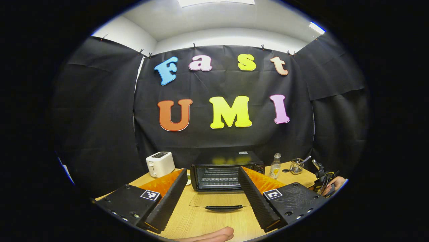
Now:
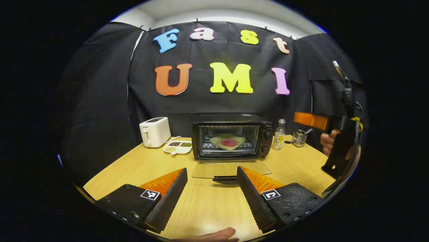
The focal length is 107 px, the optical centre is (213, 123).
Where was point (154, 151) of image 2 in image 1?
hidden
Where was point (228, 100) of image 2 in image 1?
[228, 135]
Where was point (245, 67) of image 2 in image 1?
[244, 99]
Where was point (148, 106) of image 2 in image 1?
[153, 139]
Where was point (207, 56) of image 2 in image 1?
[206, 90]
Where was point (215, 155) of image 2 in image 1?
[211, 189]
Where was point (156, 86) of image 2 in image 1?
[160, 121]
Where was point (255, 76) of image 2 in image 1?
[254, 107]
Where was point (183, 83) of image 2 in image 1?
[185, 120]
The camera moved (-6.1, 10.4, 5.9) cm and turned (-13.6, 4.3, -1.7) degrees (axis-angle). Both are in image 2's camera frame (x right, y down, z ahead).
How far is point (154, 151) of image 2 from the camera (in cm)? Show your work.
In image 1: hidden, so can't triangulate
Estimated depth: about 52.5 cm
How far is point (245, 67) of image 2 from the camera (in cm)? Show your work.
In image 1: (244, 99)
Lens distortion: too large to triangulate
Estimated depth: about 74.8 cm
